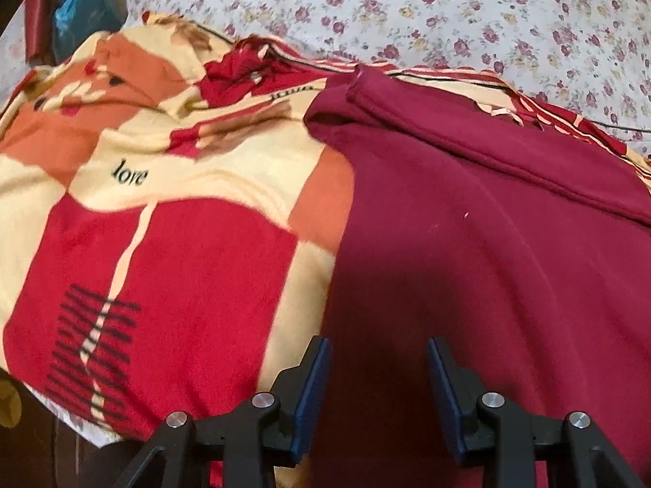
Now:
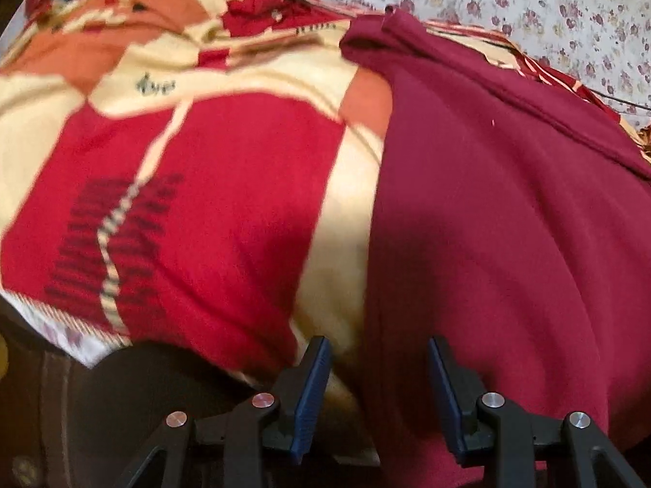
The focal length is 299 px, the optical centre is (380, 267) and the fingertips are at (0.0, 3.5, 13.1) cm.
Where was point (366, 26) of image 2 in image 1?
[332, 96]
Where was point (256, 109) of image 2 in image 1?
[211, 217]
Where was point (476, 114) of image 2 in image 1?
[447, 201]
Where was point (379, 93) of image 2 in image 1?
[338, 186]
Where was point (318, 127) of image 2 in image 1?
[268, 244]
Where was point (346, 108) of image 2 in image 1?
[299, 212]
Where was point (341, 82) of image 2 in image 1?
[299, 176]
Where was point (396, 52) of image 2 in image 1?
[364, 126]
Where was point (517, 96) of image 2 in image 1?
[503, 160]
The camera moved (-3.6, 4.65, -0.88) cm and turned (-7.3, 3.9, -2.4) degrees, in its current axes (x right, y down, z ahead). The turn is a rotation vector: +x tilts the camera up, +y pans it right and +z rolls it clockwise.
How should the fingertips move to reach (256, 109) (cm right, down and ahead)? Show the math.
Same point in image 1: (211, 217)
Lens distortion: noticeable, but triangulation still works here
With the camera's turn undone = (211, 217) rotated by (7.3, -3.9, 2.4) degrees = (180, 166)
Parallax in x = 180 - 256 = -76 px
Pixels from centre = 180 - 380 = -200 px
Depth = (focal length * move right - pixels from centre * move ahead) / parallax = (299 * (-3.6) - (-200) * (-0.88)) / (-76) = (-1076.4 - 176) / (-76) = -1252.4 / (-76) = 16.5 cm
Right of the camera ≈ -8.2 cm
Down from the camera ≈ -10.4 cm
Offset = (right, down, depth) - fingertips = (-8.2, -10.4, 16.5) - (0.0, 3.5, 13.1) = (-8.2, -13.9, 3.4) cm
Would closing now pinch that exact spot? no
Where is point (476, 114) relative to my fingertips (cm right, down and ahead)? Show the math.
Same point in image 1: (447, 201)
Lens distortion: too large to triangulate
Depth ≈ 17.9 cm
Right of the camera ≈ 6.6 cm
Down from the camera ≈ -10.5 cm
Offset = (right, down, depth) - fingertips = (6.6, -10.5, 17.9) - (0.0, 3.5, 13.1) = (6.6, -14.0, 4.8) cm
Would closing now pinch that exact spot? no
